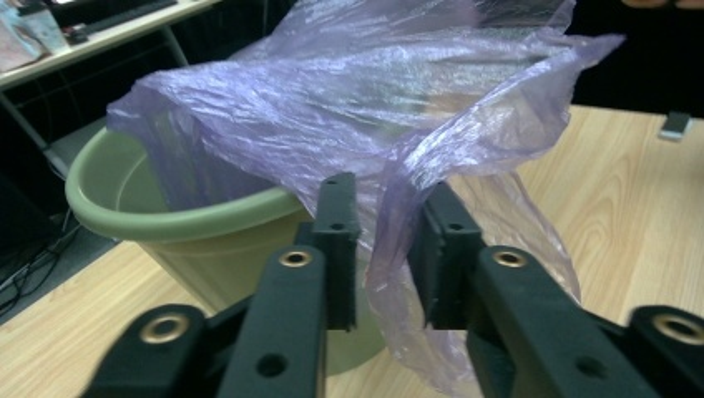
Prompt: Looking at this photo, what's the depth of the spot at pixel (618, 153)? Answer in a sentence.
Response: Measured from the camera, the spot at pixel (618, 153) is 409 mm away.

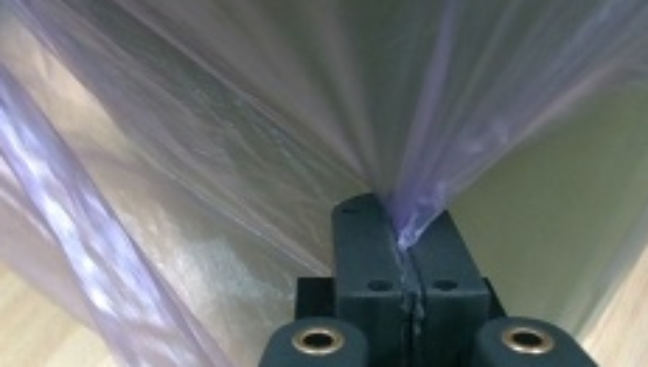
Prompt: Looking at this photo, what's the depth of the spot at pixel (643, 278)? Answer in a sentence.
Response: Measured from the camera, the spot at pixel (643, 278) is 245 mm away.

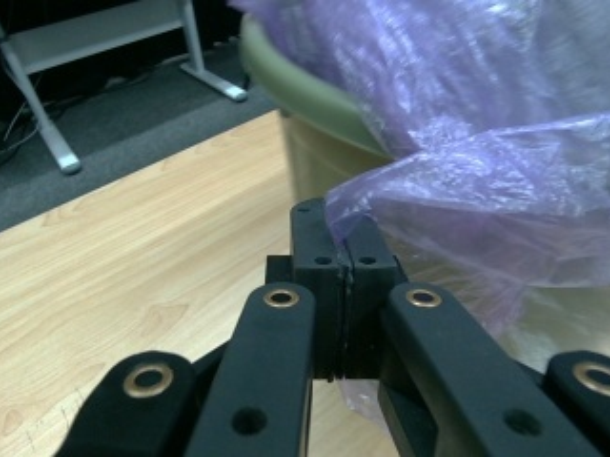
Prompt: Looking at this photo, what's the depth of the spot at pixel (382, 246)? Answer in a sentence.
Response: Measured from the camera, the spot at pixel (382, 246) is 92 mm away.

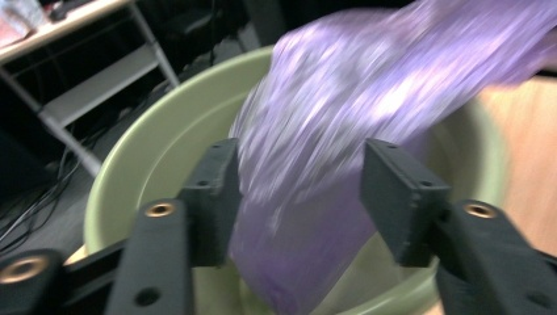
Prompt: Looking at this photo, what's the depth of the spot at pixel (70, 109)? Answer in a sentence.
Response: Measured from the camera, the spot at pixel (70, 109) is 1585 mm away.

